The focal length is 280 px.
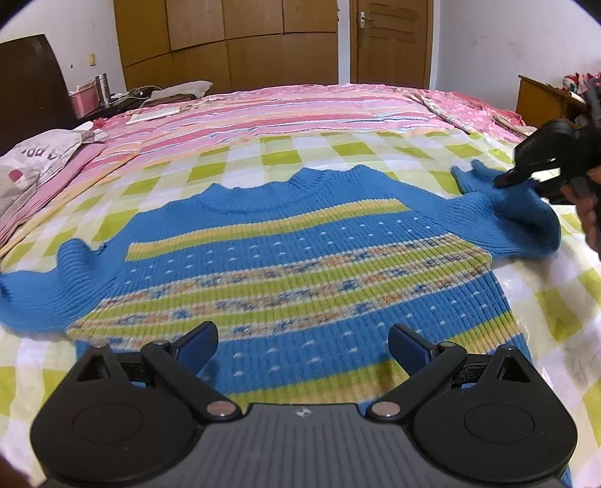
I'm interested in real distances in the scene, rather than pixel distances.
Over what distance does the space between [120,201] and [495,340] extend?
467mm

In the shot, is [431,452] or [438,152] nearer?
[431,452]

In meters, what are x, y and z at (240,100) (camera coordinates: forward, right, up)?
(0.793, -0.202, 0.526)

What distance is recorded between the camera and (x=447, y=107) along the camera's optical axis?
2.488 feet

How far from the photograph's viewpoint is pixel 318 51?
5.564ft

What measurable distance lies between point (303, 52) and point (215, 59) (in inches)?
25.87

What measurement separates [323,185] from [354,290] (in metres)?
0.15

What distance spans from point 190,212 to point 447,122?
66.5cm

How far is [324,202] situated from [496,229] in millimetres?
190

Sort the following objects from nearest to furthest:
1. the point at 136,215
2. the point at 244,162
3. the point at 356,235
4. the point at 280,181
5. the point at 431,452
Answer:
the point at 431,452, the point at 356,235, the point at 136,215, the point at 280,181, the point at 244,162

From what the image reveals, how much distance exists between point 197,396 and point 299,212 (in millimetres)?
231

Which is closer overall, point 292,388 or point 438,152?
point 292,388

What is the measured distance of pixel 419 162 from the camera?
1.225 feet

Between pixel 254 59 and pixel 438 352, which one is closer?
pixel 438 352

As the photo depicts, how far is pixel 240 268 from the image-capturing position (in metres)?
0.23

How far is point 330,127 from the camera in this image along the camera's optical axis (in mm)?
517

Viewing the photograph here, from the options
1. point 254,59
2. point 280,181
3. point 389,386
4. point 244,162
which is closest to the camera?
point 389,386

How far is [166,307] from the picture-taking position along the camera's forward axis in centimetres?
19.8

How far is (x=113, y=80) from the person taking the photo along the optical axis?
137.7cm

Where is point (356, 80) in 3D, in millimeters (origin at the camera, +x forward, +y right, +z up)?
(2302, 522, 1762)

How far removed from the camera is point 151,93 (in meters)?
1.19

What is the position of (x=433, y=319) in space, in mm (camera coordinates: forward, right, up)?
(179, 92, -41)

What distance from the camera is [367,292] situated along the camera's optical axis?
202mm
